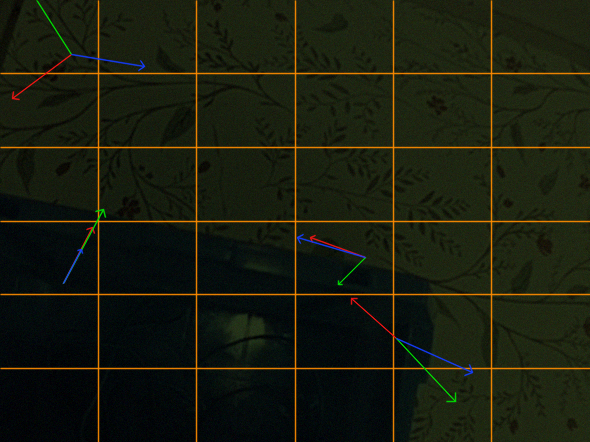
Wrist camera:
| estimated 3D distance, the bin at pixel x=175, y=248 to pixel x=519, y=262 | 261 mm |
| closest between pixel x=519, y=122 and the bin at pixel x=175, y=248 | The bin at pixel x=175, y=248 |
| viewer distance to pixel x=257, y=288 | 232 mm |
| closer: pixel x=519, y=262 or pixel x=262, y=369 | Pixel x=262, y=369 |
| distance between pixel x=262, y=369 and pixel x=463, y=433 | 141 mm |
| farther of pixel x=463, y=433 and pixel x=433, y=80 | Pixel x=433, y=80 |
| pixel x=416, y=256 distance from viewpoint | 334 mm |
